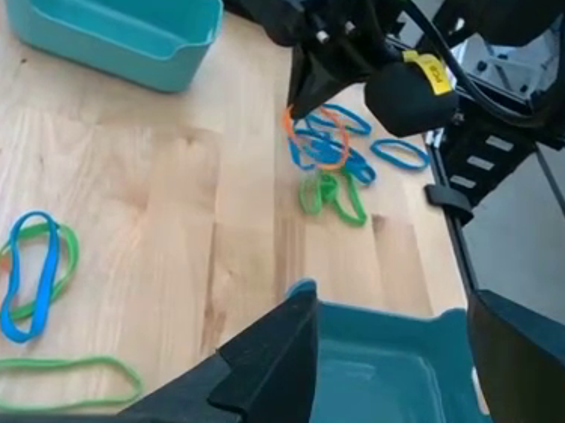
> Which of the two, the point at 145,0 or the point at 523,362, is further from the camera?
The point at 145,0.
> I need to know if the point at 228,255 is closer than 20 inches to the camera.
Yes.
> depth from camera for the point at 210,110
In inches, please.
About 17.6 inches.
